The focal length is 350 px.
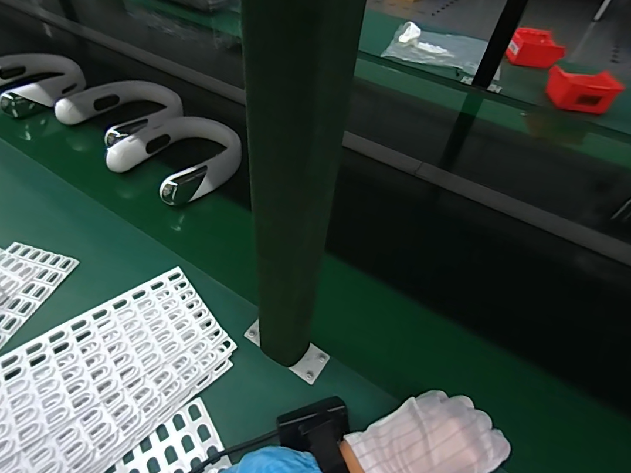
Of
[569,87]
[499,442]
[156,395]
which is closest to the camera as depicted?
[499,442]

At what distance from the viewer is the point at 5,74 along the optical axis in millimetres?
755

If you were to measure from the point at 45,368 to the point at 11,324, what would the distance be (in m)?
0.10

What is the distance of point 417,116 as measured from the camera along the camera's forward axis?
108.5 cm

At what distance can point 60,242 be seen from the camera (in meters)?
0.64

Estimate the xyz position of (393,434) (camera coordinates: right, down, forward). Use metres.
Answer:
(0.070, 0.181, 0.320)

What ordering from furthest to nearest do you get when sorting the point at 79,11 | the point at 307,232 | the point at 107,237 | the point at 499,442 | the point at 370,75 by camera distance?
the point at 79,11, the point at 370,75, the point at 107,237, the point at 499,442, the point at 307,232

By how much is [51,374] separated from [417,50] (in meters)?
1.15

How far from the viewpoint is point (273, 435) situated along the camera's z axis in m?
0.33

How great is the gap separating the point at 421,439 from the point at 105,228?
2.041 ft

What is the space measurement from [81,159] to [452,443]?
2.706ft

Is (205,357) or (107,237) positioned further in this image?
(107,237)

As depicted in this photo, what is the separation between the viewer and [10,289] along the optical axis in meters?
0.42

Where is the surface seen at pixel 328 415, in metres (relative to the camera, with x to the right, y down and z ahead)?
(0.011, 0.171, 0.332)

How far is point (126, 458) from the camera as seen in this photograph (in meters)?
0.33

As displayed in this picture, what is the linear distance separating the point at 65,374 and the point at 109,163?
1.166 feet

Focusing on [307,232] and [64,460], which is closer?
[307,232]

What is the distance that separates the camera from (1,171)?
0.62 m

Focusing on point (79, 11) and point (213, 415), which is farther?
point (79, 11)

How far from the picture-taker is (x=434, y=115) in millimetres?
1060

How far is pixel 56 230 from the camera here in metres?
0.64

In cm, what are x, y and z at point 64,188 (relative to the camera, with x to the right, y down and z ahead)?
(-46.2, -8.8, 62.2)

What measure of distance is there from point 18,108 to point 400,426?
2.998 feet
